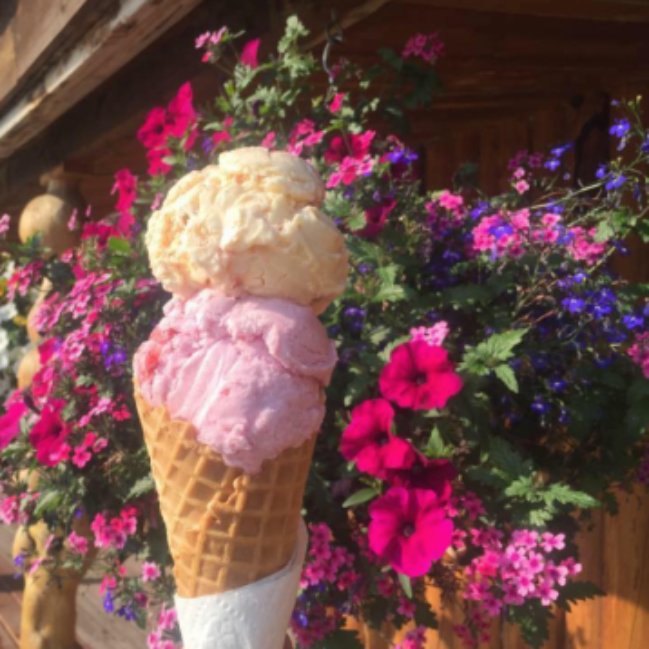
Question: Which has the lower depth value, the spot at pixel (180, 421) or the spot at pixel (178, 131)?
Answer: The spot at pixel (180, 421).

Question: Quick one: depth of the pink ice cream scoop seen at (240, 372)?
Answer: Approx. 18.0 inches.

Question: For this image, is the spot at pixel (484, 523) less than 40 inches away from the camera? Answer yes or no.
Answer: Yes.

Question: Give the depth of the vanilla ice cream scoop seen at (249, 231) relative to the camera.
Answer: Approx. 18.0 inches.

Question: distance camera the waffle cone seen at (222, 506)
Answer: Approx. 18.5 inches.

